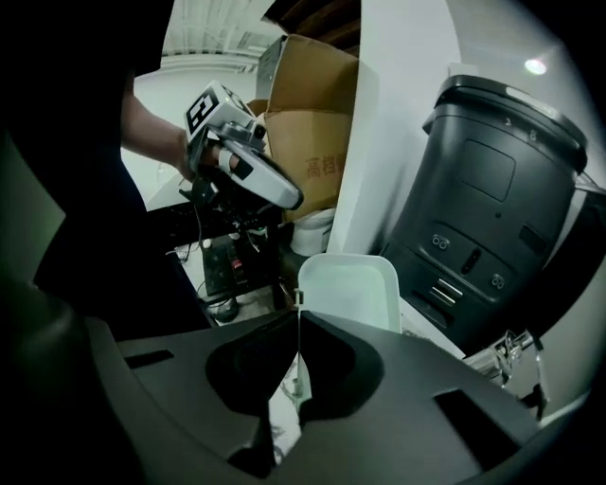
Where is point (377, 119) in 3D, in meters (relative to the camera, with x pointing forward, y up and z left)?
(0.352, 0.389, -0.242)

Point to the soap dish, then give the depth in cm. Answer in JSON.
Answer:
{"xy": [349, 287], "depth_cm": 10.5}

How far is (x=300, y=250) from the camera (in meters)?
1.11

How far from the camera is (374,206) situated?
611 mm

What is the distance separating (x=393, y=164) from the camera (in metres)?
0.52

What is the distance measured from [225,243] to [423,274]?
115.8 centimetres

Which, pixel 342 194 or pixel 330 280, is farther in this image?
pixel 342 194

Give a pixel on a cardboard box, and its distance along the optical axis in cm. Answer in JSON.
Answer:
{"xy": [313, 122], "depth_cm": 48.6}

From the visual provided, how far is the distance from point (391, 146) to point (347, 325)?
0.65 metres

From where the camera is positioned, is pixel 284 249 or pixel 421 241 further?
pixel 284 249

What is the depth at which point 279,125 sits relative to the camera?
43.9 cm

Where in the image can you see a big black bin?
[492,200]

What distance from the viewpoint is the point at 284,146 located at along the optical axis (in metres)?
0.49

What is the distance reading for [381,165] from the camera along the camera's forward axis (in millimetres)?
481

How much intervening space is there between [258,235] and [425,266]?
1.08 metres

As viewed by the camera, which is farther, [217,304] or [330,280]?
[217,304]

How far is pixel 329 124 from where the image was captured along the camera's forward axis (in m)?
0.52

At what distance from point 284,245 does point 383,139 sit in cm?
98.8

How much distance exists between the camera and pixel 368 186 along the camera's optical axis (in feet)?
1.65

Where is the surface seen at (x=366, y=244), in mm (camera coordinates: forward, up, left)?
(778, -29, -367)
